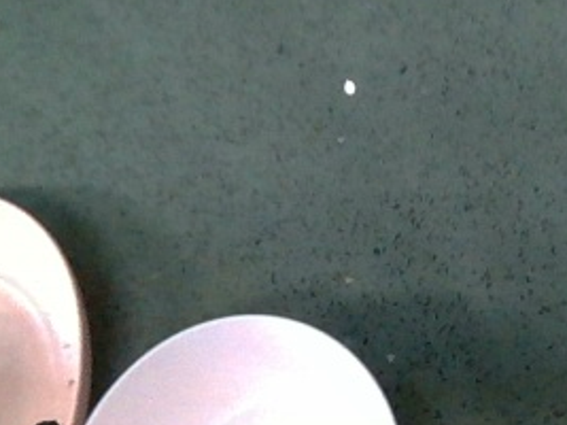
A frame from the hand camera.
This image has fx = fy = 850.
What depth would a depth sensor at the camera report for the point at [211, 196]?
0.39m
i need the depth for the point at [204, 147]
0.40m
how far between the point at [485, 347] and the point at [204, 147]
0.17m
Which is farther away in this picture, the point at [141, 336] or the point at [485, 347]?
the point at [141, 336]
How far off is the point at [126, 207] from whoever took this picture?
0.40m
